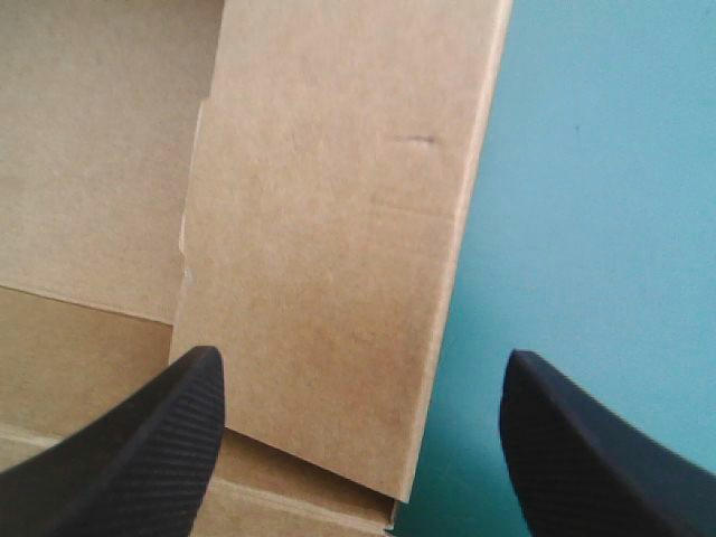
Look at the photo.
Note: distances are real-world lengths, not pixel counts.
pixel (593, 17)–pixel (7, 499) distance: 30.1cm.
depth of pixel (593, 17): 27.8cm.
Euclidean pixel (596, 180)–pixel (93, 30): 28.0cm.
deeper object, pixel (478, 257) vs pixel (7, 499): Pixel (478, 257).
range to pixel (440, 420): 27.0cm.
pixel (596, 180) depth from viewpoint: 27.1cm.
